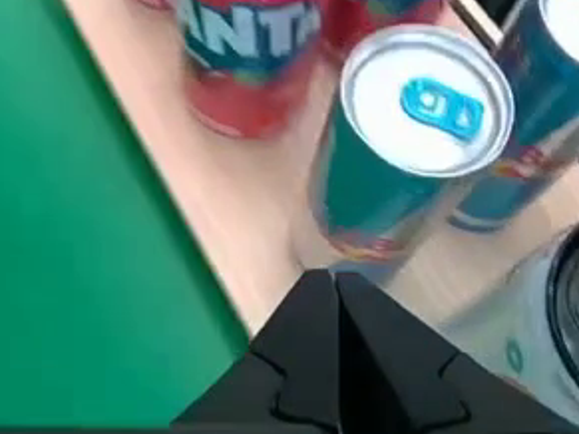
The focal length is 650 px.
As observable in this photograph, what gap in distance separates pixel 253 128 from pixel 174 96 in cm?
4.8

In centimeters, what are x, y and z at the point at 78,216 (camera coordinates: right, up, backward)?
(-11.5, 0.1, -34.8)

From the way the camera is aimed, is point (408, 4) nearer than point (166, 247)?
Yes

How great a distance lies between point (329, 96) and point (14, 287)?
19.1 centimetres

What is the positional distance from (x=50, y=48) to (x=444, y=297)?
27.1 cm

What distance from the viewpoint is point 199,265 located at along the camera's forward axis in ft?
1.14

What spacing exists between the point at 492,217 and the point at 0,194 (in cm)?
25.6

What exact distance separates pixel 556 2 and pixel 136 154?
0.785ft

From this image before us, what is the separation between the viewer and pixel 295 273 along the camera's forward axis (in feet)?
1.00

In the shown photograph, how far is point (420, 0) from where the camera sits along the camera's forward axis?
291 mm

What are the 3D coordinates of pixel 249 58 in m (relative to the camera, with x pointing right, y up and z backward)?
(-0.017, 0.065, -0.263)

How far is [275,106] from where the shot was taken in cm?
30.2

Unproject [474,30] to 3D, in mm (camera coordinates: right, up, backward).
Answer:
(112, 113, -390)

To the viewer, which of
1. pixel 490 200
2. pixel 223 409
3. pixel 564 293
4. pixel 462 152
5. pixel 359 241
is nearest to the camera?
pixel 223 409

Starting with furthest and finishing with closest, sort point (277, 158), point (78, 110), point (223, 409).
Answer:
point (78, 110)
point (277, 158)
point (223, 409)

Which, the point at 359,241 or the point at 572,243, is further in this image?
the point at 359,241

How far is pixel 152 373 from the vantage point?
32.2cm

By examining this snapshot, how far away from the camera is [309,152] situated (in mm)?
330

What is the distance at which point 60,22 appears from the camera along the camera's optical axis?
1.289 feet

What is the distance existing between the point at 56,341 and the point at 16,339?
0.064ft

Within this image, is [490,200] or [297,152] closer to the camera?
[490,200]

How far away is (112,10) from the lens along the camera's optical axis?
0.34 m

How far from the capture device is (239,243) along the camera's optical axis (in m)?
0.31
